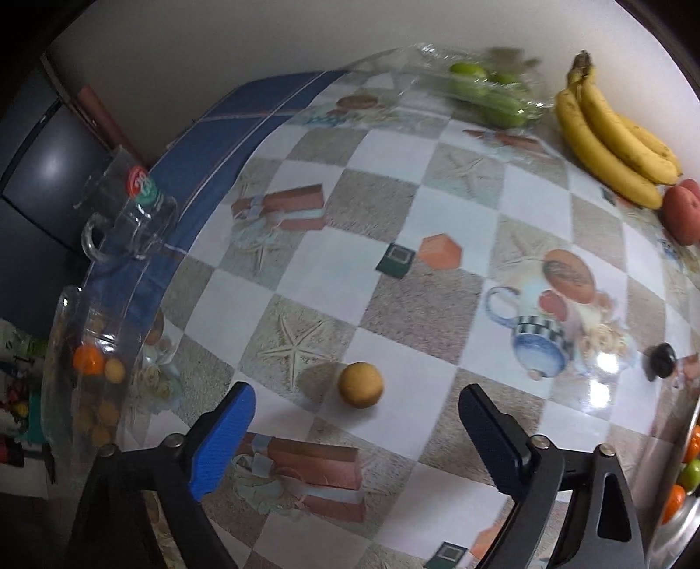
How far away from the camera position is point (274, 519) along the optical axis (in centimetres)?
13.4

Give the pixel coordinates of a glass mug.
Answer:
(131, 219)

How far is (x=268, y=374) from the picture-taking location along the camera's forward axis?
170mm

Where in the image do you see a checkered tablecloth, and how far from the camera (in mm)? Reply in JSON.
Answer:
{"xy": [394, 272], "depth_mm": 178}

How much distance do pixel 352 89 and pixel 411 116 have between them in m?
0.117

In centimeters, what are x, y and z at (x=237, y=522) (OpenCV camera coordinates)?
(-8.5, 15.5, 13.4)

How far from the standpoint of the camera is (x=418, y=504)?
12.6 centimetres

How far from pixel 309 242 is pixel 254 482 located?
0.585 feet

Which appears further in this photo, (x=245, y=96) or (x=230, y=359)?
(x=245, y=96)

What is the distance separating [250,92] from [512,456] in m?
0.576

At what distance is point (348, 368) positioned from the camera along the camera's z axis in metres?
0.144

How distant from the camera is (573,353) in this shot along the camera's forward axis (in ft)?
0.448

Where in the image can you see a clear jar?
(88, 372)

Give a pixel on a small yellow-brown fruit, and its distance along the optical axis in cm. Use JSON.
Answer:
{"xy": [360, 385], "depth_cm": 13.7}

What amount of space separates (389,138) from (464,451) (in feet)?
0.868

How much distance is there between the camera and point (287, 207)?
0.699 feet

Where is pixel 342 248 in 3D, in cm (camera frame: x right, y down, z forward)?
(-0.8, -4.3, 19.0)

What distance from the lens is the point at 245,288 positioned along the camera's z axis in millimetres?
195

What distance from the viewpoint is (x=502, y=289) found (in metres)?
0.161

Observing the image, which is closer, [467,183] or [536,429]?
[536,429]

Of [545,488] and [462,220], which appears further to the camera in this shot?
[462,220]
